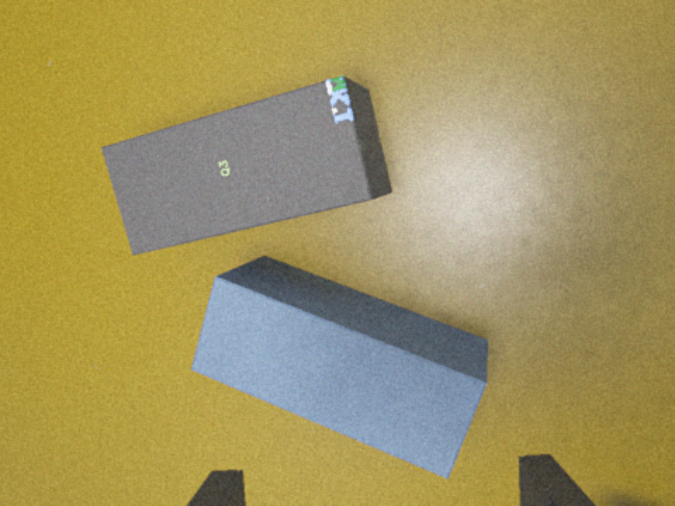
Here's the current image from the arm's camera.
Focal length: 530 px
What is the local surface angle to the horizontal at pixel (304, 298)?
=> 90°
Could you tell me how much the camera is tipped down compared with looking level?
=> 71°
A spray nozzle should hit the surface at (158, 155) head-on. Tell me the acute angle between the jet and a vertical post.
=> 0°
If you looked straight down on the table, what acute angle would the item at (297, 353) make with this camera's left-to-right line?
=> 17°
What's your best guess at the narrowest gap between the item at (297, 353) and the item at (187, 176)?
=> 16mm
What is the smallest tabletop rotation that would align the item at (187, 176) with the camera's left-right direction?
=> 14°
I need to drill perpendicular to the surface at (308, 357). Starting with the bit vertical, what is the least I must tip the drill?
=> 0°
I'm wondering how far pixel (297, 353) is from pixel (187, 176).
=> 85mm
